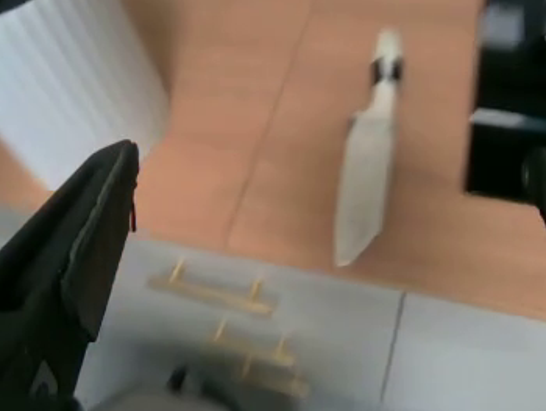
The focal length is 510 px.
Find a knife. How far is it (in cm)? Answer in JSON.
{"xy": [364, 188], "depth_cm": 43.7}
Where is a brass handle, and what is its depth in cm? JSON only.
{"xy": [248, 303], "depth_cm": 58.6}
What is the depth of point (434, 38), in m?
0.537
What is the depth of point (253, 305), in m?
0.586
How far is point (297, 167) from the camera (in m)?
0.471
